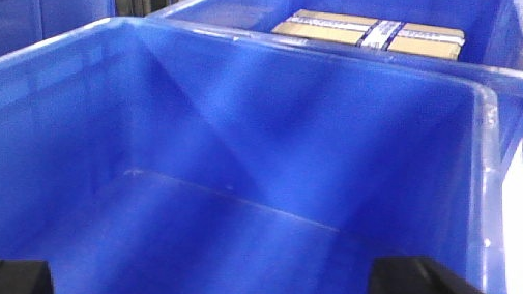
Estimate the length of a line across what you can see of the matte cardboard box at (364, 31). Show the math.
Physical span ≈ 25.3 cm
Edge pixels: (285, 21), (462, 45)
Span in the image = √((462 − 285)² + (45 − 21)²) = 179 px
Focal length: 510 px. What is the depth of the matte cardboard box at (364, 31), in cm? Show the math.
Distance from the camera = focal length × physical span ÷ span in the image = 510 × 25.3 ÷ 179 = 72.1 cm
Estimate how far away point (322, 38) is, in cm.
73.6
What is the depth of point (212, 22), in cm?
59.5
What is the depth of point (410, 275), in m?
0.107
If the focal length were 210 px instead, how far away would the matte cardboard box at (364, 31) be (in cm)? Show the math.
Distance from the camera = focal length × physical span ÷ span in the image = 210 × 25.3 ÷ 179 = 29.7 cm
